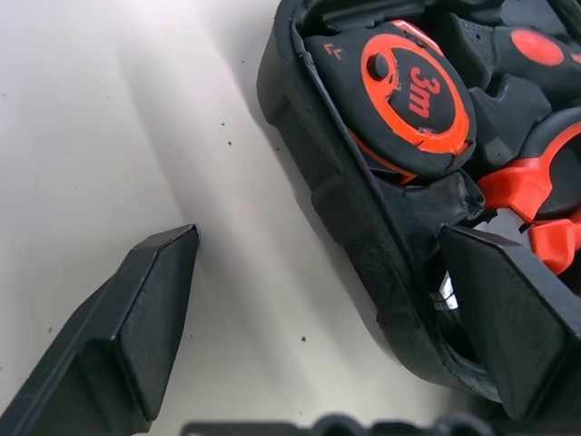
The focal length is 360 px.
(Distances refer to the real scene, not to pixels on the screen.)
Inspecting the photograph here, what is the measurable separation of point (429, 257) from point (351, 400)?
1.85 inches

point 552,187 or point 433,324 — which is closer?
point 433,324

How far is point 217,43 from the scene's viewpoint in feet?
0.400

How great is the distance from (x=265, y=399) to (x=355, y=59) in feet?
0.321

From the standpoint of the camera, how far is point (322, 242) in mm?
115

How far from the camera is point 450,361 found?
89mm

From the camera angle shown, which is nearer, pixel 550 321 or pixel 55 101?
pixel 550 321

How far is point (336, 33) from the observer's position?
109mm

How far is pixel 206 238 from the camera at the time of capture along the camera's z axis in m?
0.102

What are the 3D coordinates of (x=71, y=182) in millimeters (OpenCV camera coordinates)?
(-57, -10, 94)

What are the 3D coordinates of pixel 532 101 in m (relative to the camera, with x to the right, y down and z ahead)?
(0.096, -0.047, 0.140)

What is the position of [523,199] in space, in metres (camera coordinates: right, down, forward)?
(0.079, -0.007, 0.120)

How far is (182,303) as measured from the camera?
84 mm

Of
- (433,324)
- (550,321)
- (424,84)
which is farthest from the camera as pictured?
(424,84)

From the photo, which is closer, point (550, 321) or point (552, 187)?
point (550, 321)

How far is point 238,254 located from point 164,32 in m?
0.077

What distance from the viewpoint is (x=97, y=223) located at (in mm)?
94

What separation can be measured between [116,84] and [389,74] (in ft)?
0.268

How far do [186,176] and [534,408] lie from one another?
3.82 inches

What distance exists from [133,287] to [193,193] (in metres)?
0.043

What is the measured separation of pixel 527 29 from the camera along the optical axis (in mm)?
153

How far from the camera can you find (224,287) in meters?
0.100

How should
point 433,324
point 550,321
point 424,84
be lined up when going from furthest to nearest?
point 424,84
point 433,324
point 550,321
